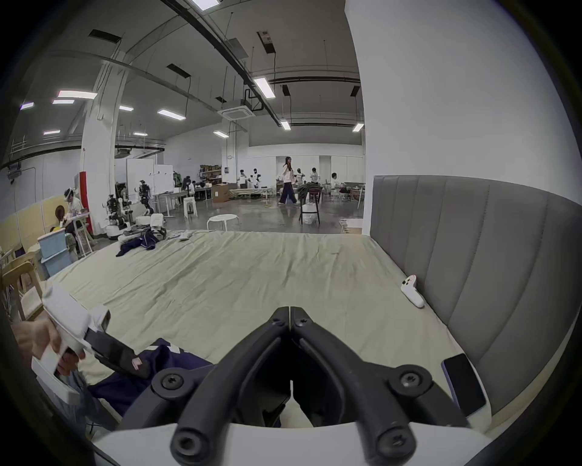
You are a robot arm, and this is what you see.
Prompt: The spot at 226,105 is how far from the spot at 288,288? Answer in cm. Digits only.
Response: 622.6

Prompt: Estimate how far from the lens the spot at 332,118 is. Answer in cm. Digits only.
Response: 740.3

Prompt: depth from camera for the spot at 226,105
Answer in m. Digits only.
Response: 4.401

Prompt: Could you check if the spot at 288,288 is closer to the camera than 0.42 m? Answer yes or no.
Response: no

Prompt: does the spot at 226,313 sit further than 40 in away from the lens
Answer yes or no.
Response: no

